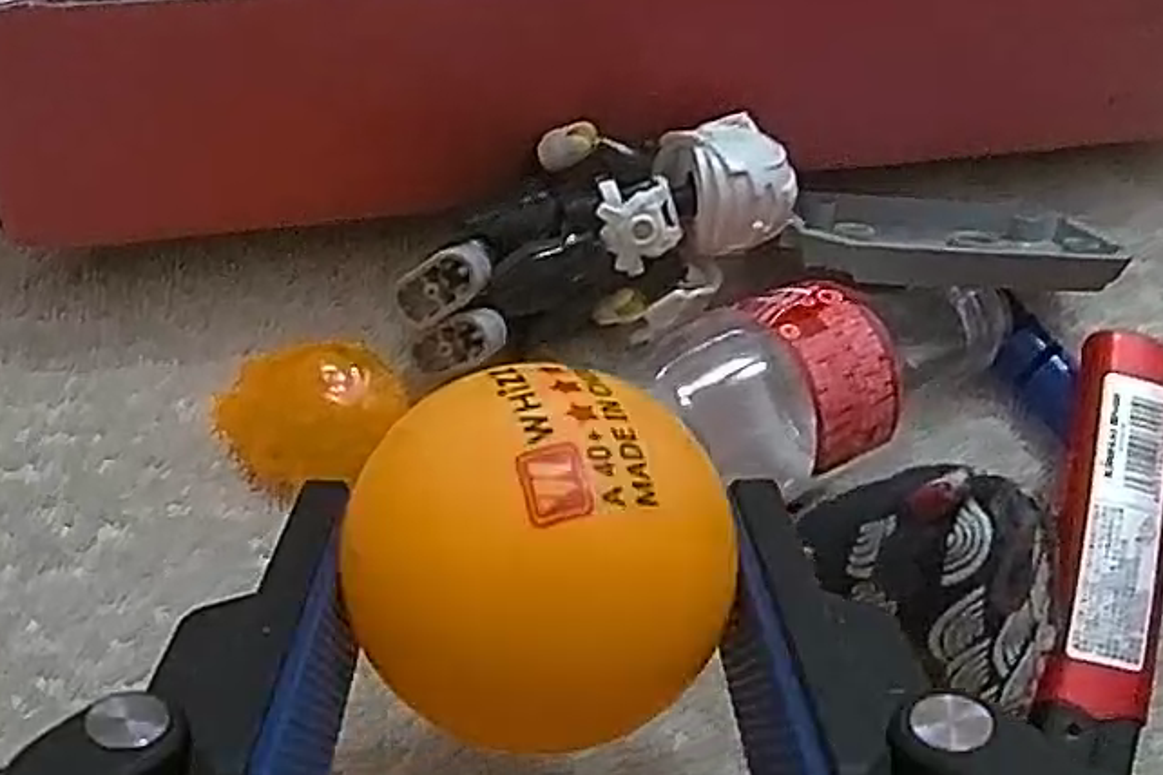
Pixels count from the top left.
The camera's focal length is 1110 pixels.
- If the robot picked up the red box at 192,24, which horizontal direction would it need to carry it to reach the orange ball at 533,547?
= right
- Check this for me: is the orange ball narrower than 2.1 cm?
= Nope
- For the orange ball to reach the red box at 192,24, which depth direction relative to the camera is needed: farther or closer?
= farther
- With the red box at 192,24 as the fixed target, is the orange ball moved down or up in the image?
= up
